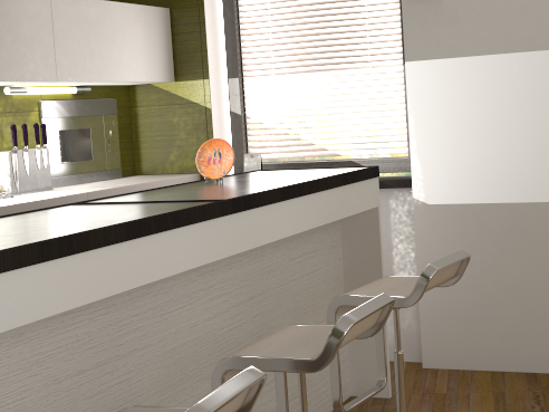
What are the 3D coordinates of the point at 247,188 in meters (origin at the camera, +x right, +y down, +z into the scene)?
(-0.11, -0.07, 3.95)

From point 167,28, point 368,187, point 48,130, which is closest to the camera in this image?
point 368,187

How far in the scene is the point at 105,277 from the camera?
283cm

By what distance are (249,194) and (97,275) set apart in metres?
0.90

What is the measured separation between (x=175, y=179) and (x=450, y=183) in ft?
5.14

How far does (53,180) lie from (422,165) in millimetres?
1970

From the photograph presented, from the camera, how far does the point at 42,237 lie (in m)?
2.73

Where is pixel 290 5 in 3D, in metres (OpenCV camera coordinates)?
(0.09, -1.17, 5.75)

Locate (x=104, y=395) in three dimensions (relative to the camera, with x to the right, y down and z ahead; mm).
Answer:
(-521, 585, 3162)

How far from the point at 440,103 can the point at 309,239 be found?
113 centimetres

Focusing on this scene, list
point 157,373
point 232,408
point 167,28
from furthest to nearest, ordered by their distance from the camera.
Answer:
point 167,28, point 157,373, point 232,408

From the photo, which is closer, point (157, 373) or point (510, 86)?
point (157, 373)

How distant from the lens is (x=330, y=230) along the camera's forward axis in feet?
15.5

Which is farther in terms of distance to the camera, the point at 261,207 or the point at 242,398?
the point at 261,207

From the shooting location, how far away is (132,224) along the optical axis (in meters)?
2.94

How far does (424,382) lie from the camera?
16.5 feet

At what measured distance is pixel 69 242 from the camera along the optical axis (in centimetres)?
269

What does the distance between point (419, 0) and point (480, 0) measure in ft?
1.09

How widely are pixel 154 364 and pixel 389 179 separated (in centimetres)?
232

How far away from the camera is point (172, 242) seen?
3.13 m

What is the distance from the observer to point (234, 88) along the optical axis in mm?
5927

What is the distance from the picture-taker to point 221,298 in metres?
3.81

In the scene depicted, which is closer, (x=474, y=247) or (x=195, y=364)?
(x=195, y=364)
